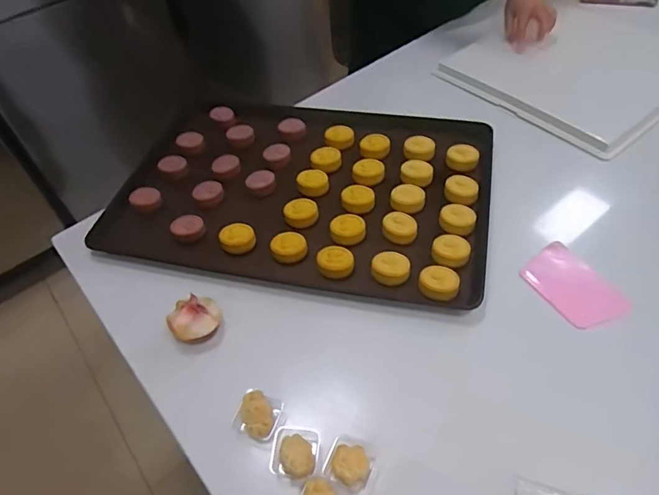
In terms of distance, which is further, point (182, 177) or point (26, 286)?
point (26, 286)

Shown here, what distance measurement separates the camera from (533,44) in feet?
3.314

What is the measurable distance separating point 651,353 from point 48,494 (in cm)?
178.5

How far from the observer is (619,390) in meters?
1.026

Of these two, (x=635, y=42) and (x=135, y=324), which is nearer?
(x=135, y=324)

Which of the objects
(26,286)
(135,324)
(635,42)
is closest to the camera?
(135,324)

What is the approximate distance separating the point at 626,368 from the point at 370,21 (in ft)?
3.176

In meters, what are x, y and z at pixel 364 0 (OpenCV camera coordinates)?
(0.079, -0.564, 1.096)

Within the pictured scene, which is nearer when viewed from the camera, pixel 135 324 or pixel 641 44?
pixel 135 324

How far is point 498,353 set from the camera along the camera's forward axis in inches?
44.20

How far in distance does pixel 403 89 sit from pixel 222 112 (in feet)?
1.285

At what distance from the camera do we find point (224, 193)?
79.6 cm

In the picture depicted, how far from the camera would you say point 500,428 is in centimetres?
105.3

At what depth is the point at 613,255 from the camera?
1082 millimetres

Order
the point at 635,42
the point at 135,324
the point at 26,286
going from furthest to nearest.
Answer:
the point at 26,286, the point at 635,42, the point at 135,324

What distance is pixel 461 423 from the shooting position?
3.513 ft

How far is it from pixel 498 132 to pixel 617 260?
39.3 cm

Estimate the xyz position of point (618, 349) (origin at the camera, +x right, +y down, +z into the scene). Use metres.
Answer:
(0.631, 0.223, 1.047)

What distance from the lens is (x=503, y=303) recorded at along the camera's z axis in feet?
3.764

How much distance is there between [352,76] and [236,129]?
0.283 meters

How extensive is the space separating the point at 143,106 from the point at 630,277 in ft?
4.931

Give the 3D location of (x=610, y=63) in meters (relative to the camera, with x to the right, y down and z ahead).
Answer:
(0.607, -0.399, 1.037)

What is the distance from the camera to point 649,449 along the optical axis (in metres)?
0.979
